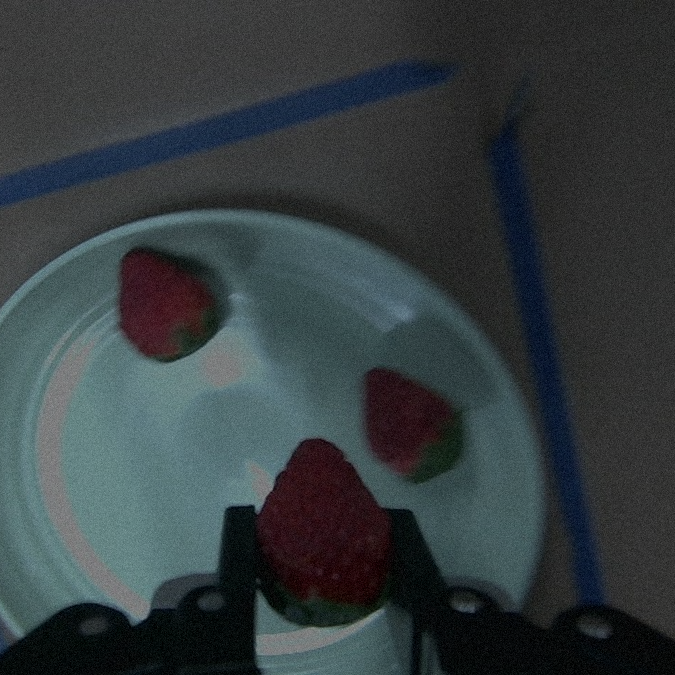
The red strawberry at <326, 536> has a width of 2.8 cm.
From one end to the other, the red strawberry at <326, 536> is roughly 4.4 cm.
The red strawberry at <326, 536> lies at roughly 13.6 cm from the camera.
